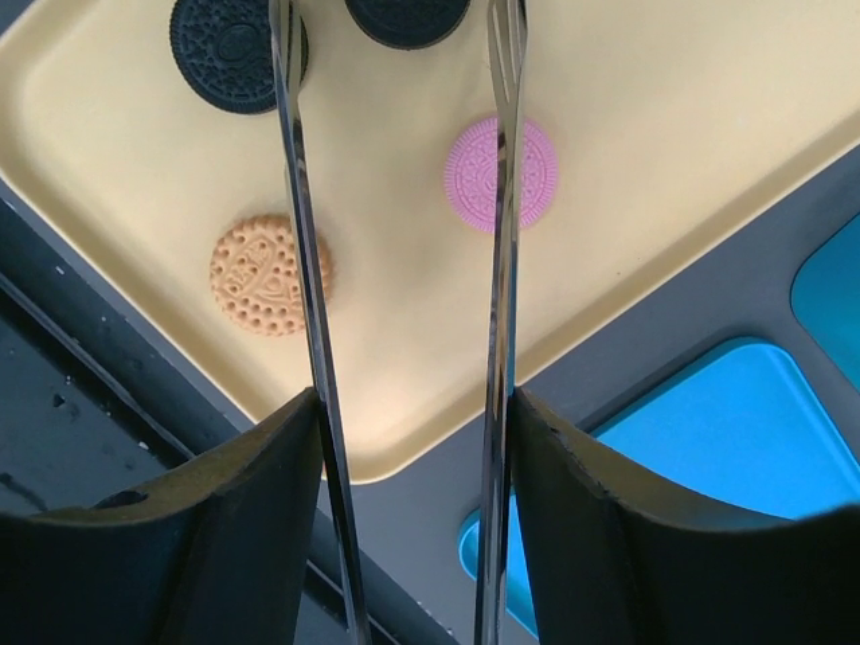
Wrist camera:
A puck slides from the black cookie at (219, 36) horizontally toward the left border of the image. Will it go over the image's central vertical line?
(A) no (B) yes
A
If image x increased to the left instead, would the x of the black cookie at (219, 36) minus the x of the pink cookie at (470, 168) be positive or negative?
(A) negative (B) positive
B
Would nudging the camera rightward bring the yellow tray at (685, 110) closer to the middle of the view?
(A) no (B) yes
B
